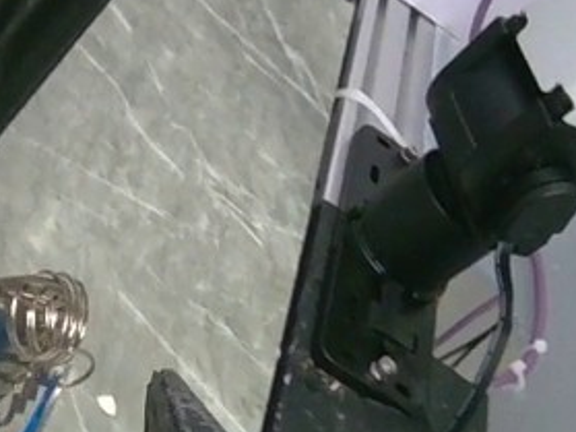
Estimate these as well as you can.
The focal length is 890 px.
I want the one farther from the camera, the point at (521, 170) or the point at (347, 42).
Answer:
The point at (347, 42)
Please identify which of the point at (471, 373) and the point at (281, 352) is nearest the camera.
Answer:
The point at (281, 352)
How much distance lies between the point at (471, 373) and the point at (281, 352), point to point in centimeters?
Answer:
12.9 centimeters
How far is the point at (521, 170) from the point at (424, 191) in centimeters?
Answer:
6.1 centimeters
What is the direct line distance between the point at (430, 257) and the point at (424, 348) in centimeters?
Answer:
5.0 centimeters
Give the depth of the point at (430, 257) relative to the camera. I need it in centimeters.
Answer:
49.1 centimeters
